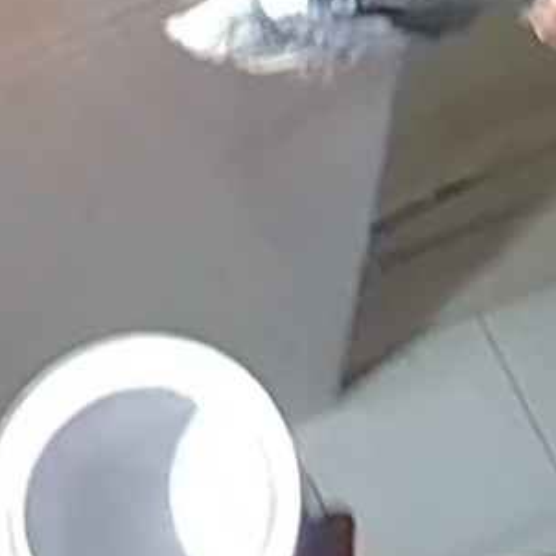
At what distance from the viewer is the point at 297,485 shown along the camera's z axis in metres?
0.45

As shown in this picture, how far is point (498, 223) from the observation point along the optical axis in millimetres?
1513

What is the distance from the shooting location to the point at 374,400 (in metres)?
1.50

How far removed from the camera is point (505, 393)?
151.6 centimetres

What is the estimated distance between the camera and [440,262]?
151.4 centimetres

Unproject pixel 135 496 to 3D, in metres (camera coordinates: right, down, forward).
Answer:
(-0.057, 0.087, 0.552)

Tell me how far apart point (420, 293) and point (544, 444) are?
0.21 meters

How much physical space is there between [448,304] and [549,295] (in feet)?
0.37

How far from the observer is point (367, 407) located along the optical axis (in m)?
1.50

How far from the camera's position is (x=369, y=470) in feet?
4.86

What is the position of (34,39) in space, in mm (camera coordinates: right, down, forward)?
(-97, -95, 545)

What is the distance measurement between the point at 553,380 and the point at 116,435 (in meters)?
1.03

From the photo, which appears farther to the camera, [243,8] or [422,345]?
[422,345]

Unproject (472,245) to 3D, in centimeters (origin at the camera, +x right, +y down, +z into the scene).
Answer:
(21.2, -3.6, 151.6)

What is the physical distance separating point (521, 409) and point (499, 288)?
13.4cm

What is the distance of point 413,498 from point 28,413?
1.06 meters

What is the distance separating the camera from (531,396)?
4.980 ft

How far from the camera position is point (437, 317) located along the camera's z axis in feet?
4.98

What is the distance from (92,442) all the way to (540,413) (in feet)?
3.38
